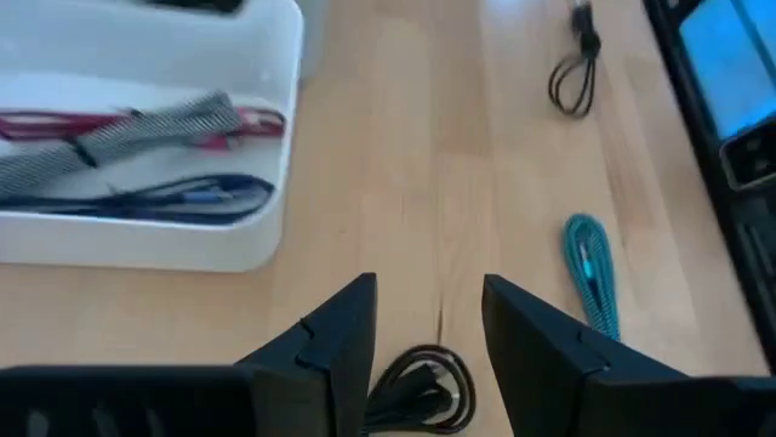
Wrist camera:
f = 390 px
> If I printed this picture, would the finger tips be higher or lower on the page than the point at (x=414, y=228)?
lower
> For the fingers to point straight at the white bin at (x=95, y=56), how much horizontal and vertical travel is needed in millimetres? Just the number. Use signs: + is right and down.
[-186, -69]
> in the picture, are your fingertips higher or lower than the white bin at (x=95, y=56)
lower
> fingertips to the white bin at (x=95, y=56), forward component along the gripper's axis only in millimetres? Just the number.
152
